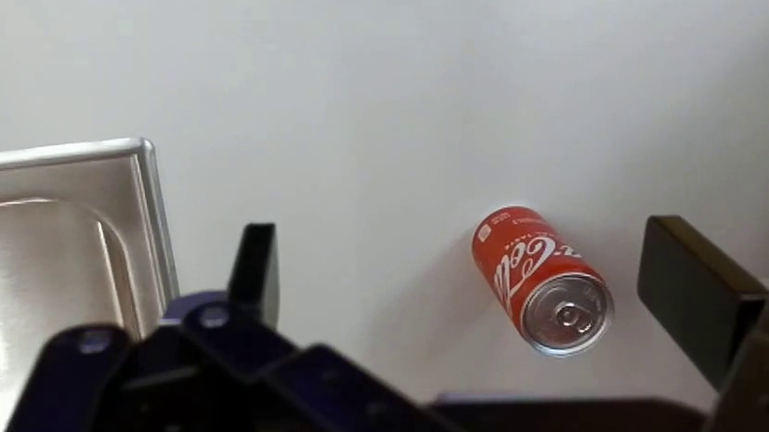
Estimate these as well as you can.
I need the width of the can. roughly 55 mm
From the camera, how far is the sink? roughly 466 mm
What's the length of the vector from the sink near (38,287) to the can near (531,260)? roughly 327 mm
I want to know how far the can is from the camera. roughly 399 mm
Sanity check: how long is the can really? roughly 108 mm
